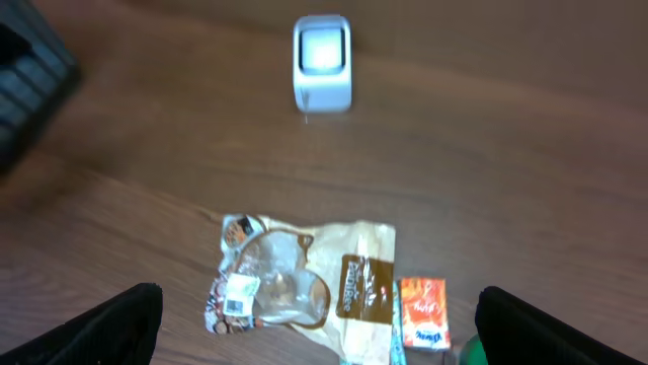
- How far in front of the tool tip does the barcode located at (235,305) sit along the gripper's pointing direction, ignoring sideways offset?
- 22.1 cm
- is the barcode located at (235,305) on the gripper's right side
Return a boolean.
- False
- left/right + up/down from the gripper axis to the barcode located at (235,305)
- 10.4 cm to the left, 22.6 cm down
